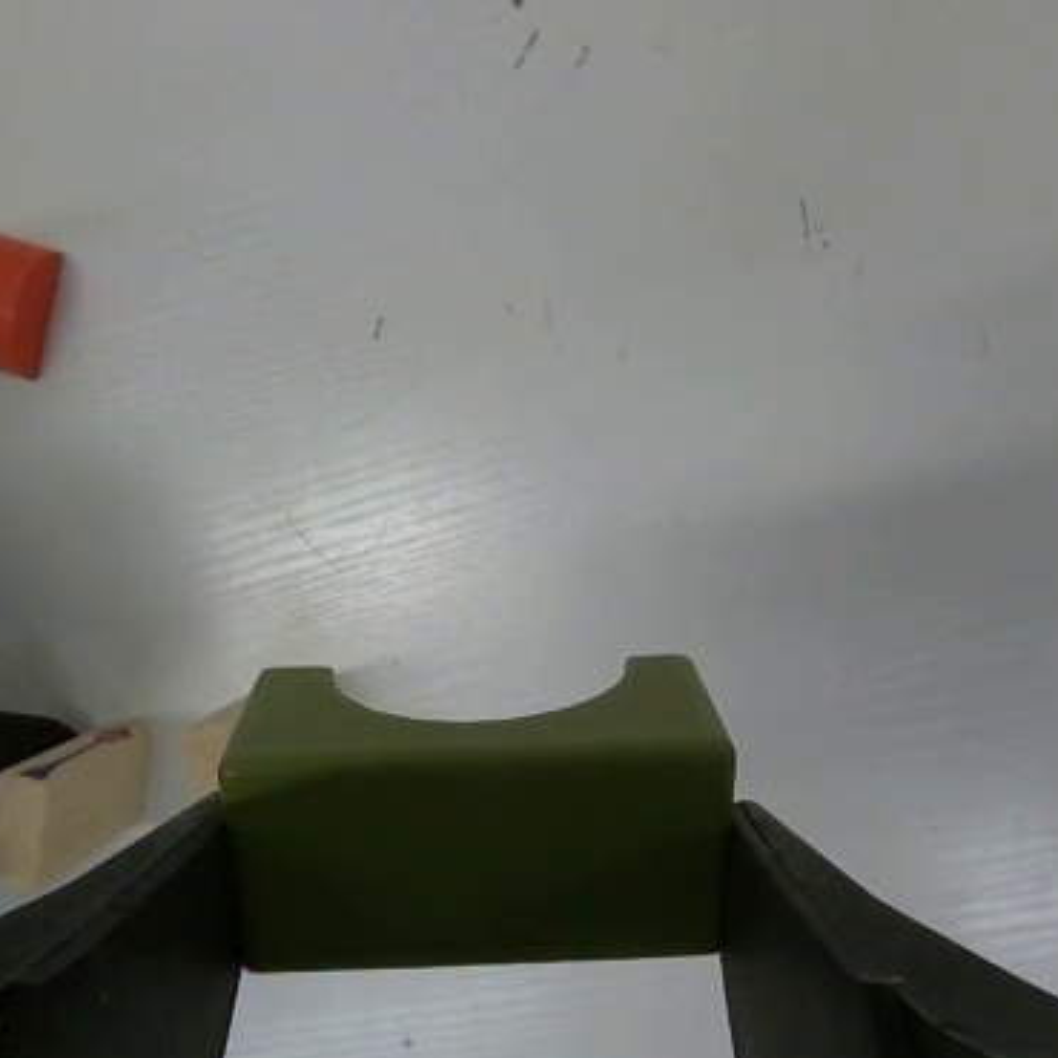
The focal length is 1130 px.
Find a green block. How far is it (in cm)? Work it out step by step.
Pixel: (563, 832)
Endpoints: (225, 821), (732, 805)
Size in pixels = √((732 − 225)² + (821 − 805)²) = 507 px
True size ≈ 5.9 cm
Distance = focal length × true size / size in pixels = 1130 × 5.9 / 507 = 13.1 cm
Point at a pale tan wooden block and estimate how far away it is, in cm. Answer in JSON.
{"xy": [64, 801], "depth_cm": 29.5}
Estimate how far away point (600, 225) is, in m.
0.297
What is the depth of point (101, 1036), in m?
0.095
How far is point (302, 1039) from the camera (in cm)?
34.7
